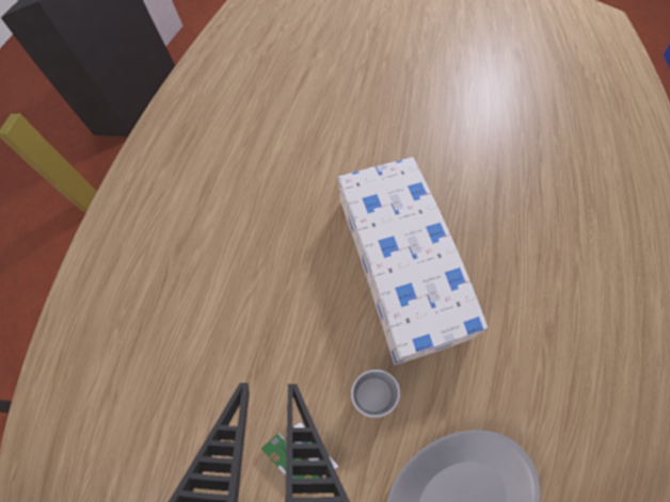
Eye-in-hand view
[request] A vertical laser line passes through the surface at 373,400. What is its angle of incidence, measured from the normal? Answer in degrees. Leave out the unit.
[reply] 0
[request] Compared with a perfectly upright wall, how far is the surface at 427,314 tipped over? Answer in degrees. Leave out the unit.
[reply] 90
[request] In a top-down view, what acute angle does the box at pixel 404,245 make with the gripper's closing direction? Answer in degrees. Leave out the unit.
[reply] 76
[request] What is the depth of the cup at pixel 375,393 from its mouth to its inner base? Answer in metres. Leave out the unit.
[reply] 0.043
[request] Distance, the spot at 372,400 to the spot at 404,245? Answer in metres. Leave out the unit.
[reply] 0.188
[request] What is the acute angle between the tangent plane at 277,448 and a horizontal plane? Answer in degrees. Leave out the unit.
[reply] 0
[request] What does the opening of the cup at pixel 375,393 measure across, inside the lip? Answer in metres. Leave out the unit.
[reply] 0.050
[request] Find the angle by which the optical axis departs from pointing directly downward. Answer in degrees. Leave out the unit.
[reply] 24
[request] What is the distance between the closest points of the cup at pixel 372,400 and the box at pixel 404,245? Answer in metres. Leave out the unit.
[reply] 0.018
